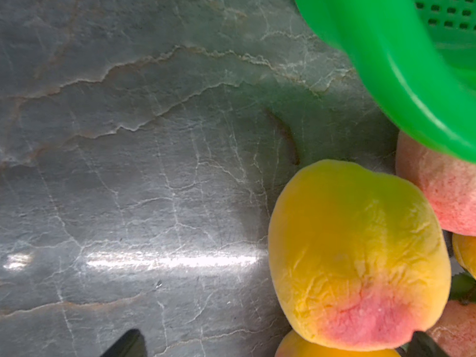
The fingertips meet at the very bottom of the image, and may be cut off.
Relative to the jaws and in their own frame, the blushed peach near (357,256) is 0.031 m right, 0.009 m up and 0.027 m forward.
